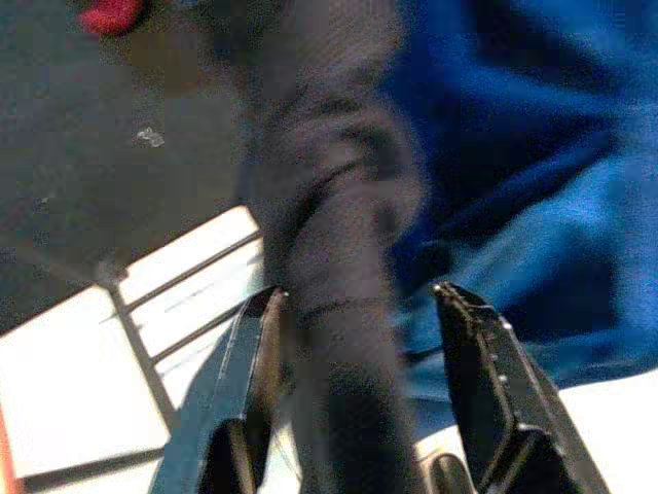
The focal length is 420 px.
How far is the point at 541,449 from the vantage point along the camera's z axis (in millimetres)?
65

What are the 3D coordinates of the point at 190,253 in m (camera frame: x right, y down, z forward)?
(-0.280, 0.019, 0.814)

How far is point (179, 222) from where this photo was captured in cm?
82.4

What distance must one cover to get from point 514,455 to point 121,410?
2.631ft

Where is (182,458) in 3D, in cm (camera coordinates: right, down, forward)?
(-2.3, 3.2, 6.2)

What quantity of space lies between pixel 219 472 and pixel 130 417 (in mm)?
774

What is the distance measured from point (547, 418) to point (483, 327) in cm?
2.2

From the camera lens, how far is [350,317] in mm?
96

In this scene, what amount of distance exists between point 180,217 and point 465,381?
816 millimetres

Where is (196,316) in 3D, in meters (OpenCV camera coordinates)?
(-0.252, 0.134, 0.767)

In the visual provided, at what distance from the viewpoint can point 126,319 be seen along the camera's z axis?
76.4 cm

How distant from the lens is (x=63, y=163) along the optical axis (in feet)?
2.872

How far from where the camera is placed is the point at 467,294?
0.098m

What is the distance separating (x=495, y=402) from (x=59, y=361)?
87.3 centimetres

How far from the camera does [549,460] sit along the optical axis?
0.064 m

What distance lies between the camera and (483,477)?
7.8 cm

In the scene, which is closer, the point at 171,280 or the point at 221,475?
the point at 221,475

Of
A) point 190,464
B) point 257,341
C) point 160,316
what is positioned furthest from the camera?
point 160,316

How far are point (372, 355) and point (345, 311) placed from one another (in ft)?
0.038

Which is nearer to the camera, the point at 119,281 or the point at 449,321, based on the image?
the point at 449,321

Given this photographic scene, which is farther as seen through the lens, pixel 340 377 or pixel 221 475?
pixel 340 377

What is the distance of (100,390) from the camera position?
2.387 ft

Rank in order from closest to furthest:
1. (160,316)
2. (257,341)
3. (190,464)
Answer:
(190,464), (257,341), (160,316)
